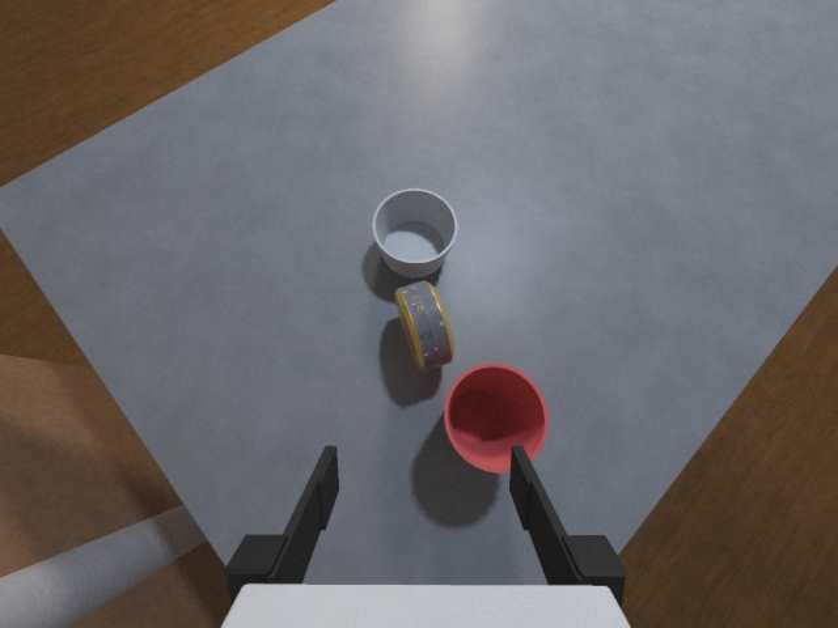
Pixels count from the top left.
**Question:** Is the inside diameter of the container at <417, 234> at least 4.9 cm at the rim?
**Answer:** Yes

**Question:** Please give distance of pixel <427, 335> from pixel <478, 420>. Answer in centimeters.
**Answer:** Around 11.9 cm

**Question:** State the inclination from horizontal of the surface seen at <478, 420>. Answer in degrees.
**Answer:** Around 0°

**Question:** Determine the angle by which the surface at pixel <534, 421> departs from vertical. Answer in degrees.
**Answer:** Around 8°

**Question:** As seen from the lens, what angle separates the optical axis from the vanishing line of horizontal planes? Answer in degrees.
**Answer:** Around 73°

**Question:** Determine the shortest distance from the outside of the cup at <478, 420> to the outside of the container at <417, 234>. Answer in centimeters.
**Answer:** Around 12.1 cm

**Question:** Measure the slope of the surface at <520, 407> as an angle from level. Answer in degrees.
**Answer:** Around 82°

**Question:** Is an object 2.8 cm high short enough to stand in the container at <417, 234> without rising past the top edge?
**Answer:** Yes

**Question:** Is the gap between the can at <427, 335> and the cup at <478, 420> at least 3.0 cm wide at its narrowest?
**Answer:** No

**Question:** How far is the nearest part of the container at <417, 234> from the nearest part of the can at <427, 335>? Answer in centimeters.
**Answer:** Around 1.9 cm

